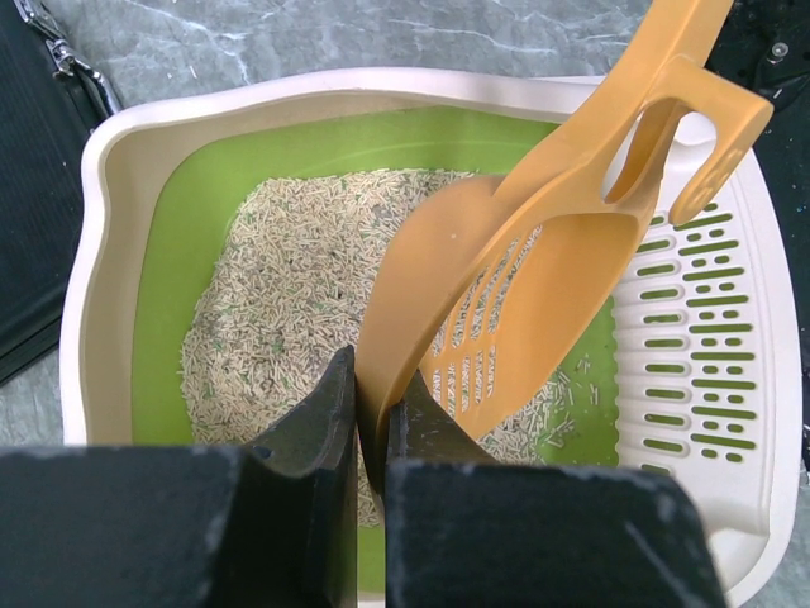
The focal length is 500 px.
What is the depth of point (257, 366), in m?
0.333
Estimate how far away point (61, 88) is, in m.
0.376
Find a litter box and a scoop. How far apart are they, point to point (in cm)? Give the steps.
Litter box: at (696, 338), depth ≈ 23.2 cm
Scoop: at (453, 241), depth ≈ 10.0 cm
Difference across the image ≈ 13.2 cm
Depth difference = 23.2 − 10.0 = 13.2 cm
Total distance = √(difference across the image² + depth difference²) = √(13.2² + 13.2²) = 18.7 cm
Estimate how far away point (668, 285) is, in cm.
24.0
